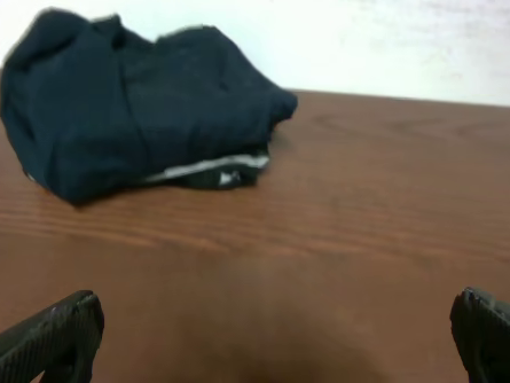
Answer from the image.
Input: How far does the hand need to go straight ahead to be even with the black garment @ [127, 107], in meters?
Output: roughly 0.236 meters
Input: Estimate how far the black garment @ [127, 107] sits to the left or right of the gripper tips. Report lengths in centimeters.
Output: left 12.8 centimeters
